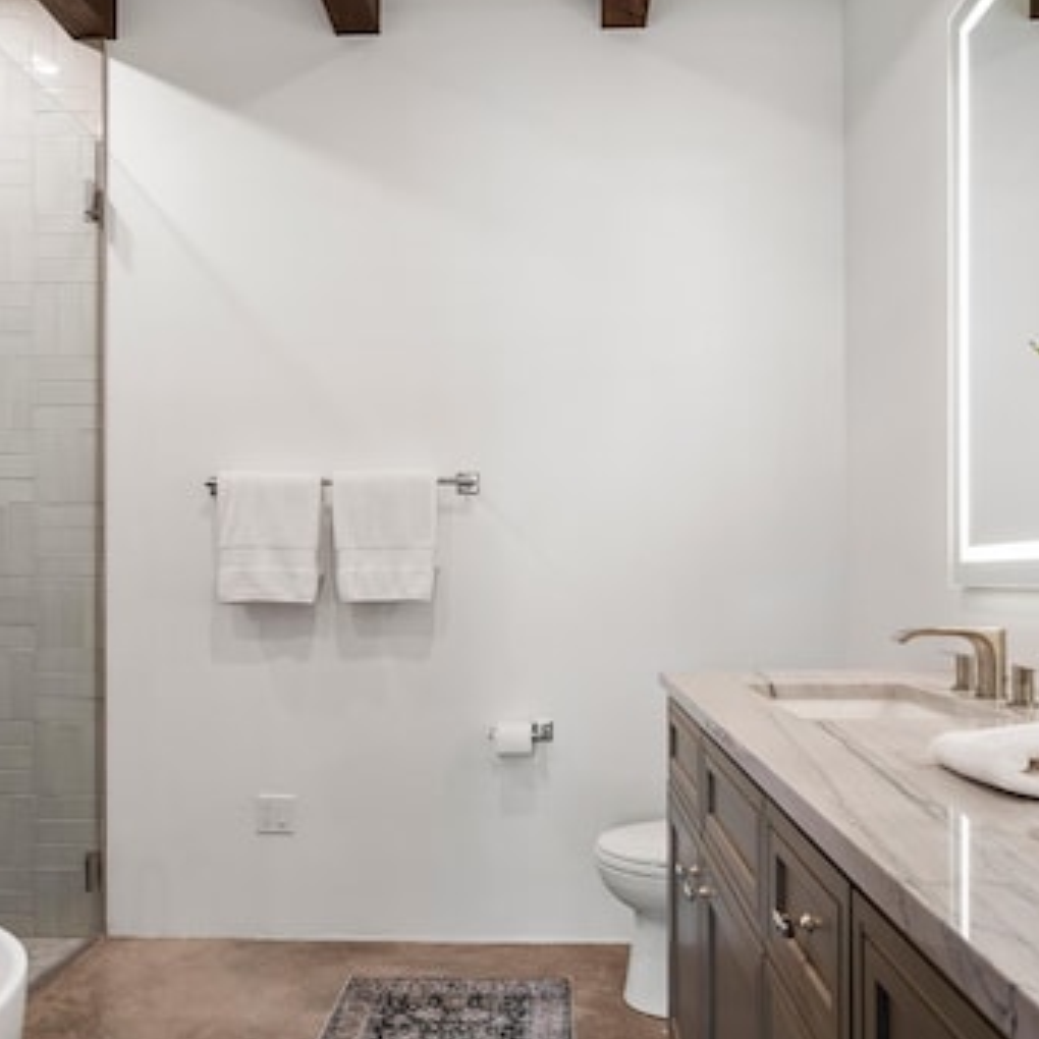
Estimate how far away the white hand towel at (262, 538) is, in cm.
253.1
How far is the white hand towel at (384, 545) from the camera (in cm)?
251.6
